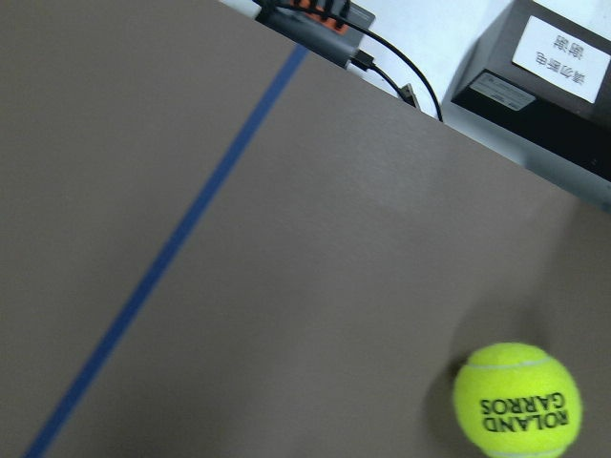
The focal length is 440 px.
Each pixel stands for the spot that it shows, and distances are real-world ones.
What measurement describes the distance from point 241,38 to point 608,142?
12.95 inches

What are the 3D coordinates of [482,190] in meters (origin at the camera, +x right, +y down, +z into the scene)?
(0.131, -0.028, 0.326)

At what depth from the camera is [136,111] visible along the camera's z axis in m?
0.313

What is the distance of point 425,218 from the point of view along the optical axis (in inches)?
12.59

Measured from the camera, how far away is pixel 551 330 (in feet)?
1.038

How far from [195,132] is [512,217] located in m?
0.240

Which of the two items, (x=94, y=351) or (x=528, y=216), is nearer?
(x=94, y=351)

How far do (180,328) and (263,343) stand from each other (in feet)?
0.183

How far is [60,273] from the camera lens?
0.294 m

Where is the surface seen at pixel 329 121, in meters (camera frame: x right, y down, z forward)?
(0.018, -0.078, 0.324)

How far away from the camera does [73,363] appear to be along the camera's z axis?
0.287 meters

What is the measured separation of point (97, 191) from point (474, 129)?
340 millimetres

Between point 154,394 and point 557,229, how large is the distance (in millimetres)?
309

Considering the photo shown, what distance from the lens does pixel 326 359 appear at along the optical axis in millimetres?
301

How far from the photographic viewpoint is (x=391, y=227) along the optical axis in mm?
317

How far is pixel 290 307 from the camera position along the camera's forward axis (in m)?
0.304

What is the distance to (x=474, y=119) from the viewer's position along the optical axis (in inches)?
16.96

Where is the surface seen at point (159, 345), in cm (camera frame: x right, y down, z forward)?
(-9.7, 7.9, 29.3)

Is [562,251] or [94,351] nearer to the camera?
[94,351]

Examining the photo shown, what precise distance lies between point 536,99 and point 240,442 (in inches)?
14.29
